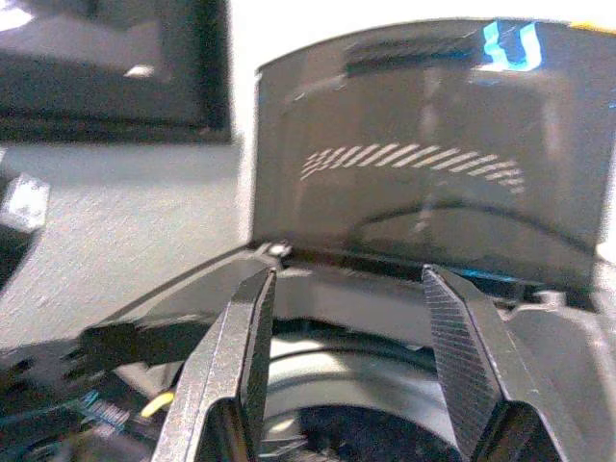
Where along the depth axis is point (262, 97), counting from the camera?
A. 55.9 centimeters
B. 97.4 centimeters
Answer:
A. 55.9 centimeters
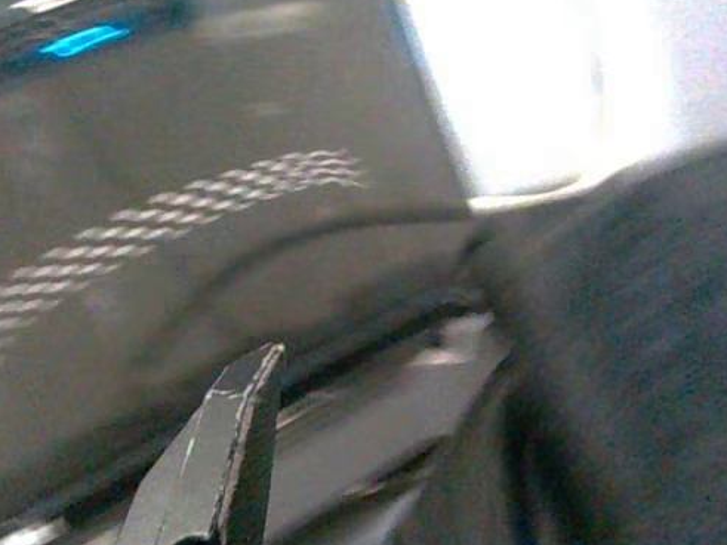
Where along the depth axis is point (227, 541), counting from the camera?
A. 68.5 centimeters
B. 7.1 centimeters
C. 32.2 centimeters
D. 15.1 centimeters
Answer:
B. 7.1 centimeters
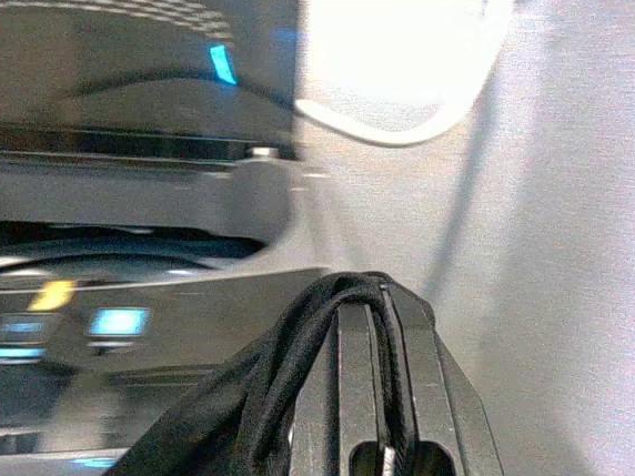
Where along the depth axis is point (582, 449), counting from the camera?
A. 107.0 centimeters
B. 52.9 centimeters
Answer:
B. 52.9 centimeters
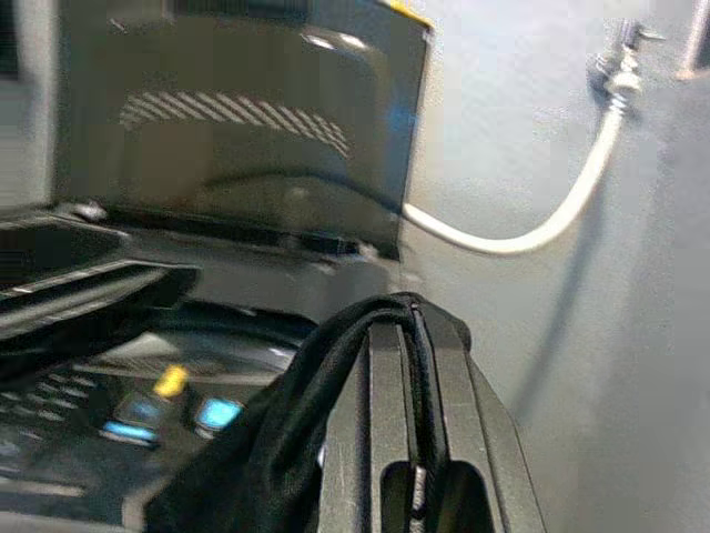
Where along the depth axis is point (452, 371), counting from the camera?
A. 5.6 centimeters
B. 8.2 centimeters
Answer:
B. 8.2 centimeters
